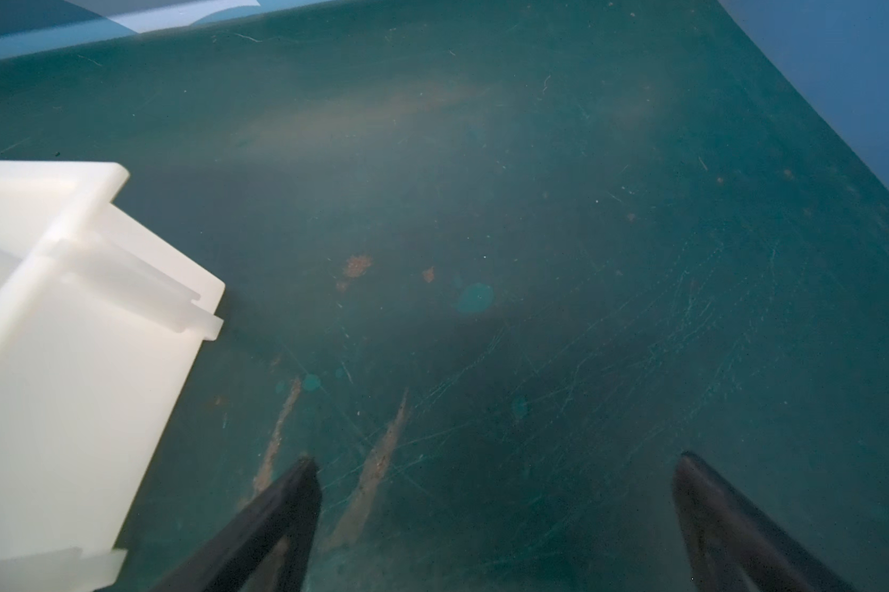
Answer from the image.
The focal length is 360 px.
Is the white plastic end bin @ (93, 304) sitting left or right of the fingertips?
Easy: left.
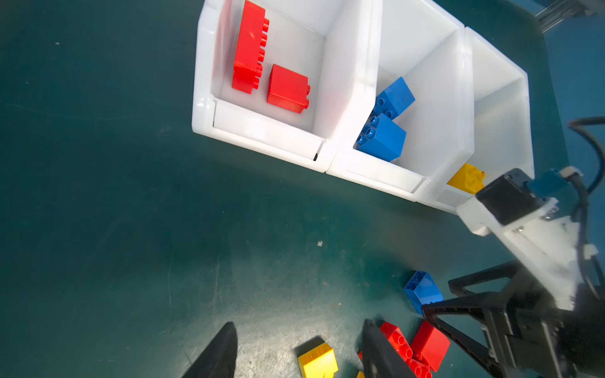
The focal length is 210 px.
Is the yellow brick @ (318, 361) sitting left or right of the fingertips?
Easy: right.
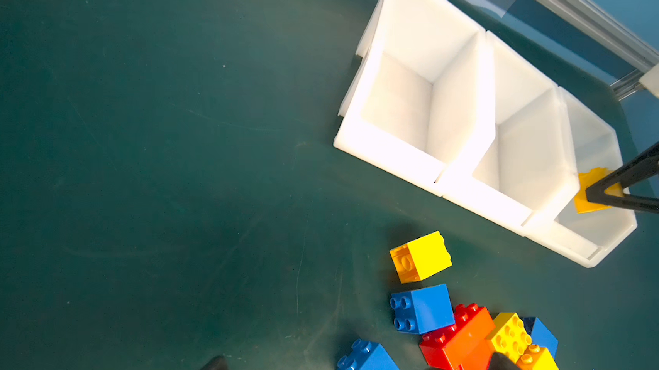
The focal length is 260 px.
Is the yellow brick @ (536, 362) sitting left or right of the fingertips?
Easy: right.
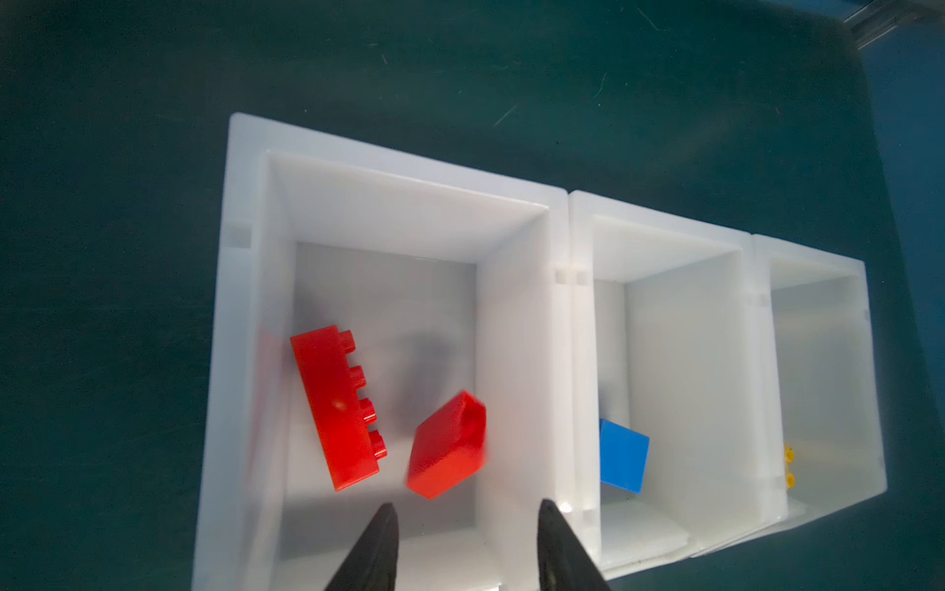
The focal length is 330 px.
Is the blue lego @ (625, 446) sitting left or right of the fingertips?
Easy: right.
